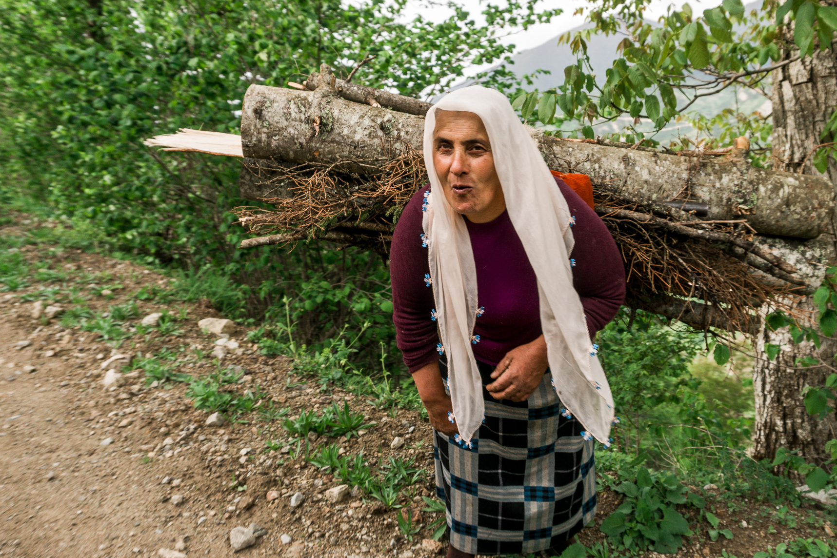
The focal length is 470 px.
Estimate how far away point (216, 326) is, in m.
3.961
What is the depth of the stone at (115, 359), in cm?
340.0
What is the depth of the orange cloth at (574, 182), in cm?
196.4
